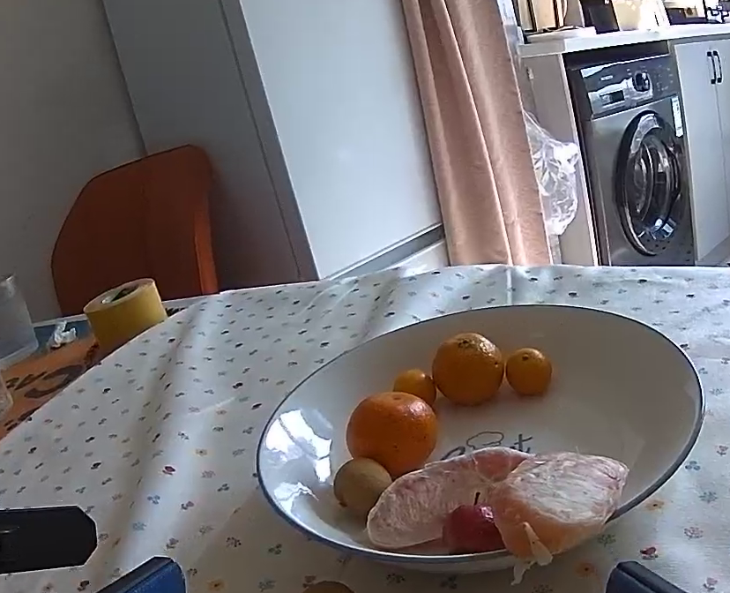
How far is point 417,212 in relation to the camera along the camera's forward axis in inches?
51.15

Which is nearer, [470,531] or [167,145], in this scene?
[470,531]

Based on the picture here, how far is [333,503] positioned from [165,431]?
0.516ft

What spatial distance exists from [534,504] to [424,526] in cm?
7.5

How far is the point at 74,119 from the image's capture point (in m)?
1.36

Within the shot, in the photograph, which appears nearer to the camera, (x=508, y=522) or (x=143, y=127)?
(x=508, y=522)

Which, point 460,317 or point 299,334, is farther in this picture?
point 299,334

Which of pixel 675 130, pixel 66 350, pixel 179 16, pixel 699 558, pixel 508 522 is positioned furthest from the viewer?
pixel 675 130

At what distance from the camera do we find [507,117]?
1317mm

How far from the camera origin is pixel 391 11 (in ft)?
3.96

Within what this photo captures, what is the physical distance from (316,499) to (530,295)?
0.886 ft

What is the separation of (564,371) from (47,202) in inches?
52.13

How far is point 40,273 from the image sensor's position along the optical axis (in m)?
1.35

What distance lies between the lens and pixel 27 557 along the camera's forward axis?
0.540 feet

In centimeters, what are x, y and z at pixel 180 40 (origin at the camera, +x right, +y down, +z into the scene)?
(-35.2, -50.1, 116.7)

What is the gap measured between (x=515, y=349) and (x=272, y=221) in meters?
0.86

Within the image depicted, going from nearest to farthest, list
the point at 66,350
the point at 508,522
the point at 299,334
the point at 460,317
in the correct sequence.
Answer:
the point at 508,522 < the point at 460,317 < the point at 299,334 < the point at 66,350

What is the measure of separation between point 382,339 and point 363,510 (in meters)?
0.13

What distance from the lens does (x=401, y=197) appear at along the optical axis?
1.27 m

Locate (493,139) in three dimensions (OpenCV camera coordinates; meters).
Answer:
(0.259, -0.328, 1.318)

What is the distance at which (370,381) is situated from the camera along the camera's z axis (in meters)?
0.37

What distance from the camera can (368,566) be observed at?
26.0 centimetres

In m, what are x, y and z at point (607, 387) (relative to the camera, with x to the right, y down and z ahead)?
(0.122, 0.044, 0.314)
